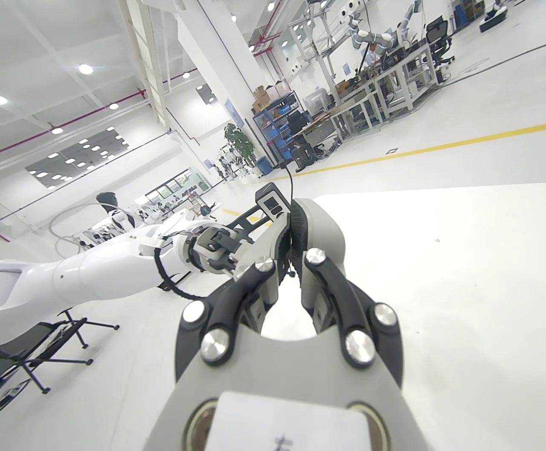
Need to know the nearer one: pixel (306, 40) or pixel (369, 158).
pixel (369, 158)
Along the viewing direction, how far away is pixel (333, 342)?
~0.06 meters
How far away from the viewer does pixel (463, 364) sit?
~0.22 meters
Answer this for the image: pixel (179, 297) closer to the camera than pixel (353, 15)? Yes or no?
yes
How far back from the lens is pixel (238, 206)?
~4.18 meters
